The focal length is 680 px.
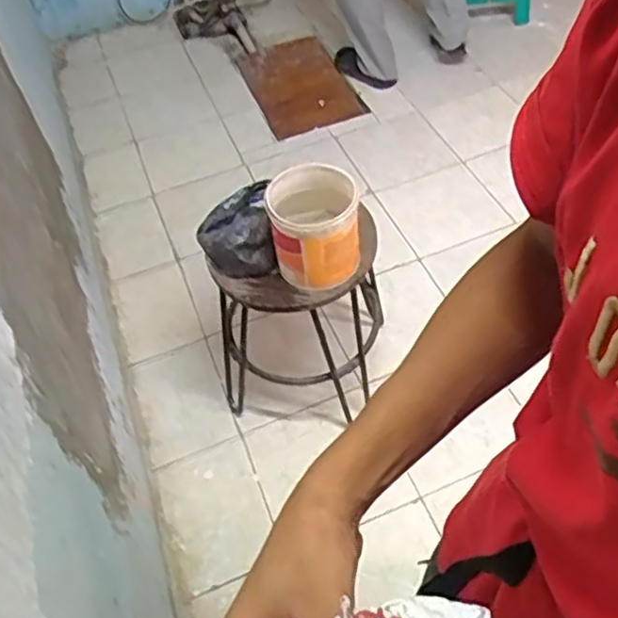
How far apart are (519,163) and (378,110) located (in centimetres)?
200.4

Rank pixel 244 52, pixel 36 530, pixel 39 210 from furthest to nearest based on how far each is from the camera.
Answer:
pixel 244 52 > pixel 39 210 > pixel 36 530

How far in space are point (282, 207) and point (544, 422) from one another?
852mm

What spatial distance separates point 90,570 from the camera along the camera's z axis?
902 mm

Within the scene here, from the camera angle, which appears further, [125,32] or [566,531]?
[125,32]

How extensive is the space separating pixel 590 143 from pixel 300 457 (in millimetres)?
1223

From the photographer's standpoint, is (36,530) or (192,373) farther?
(192,373)

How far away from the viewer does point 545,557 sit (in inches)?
13.65

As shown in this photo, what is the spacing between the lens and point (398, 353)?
1608mm

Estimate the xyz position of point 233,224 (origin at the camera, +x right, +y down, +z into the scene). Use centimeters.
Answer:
(-13.7, -15.3, 123.6)

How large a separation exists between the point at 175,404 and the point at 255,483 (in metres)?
0.31

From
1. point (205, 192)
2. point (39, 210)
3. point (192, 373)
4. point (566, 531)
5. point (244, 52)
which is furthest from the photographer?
point (244, 52)

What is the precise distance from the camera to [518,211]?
1.82m

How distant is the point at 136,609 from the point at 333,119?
1.70 metres

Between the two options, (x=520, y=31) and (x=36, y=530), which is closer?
(x=36, y=530)

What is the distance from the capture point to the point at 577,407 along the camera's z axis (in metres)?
0.31

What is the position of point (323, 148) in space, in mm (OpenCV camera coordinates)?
(47, -515, 2176)

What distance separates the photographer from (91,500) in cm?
105.9

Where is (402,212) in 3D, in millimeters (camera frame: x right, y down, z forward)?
(269, -277, 1945)

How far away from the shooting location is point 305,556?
37.9 cm

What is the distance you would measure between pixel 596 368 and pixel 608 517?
0.06m

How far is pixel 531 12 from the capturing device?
257.7 centimetres

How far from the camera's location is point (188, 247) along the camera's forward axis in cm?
191.8
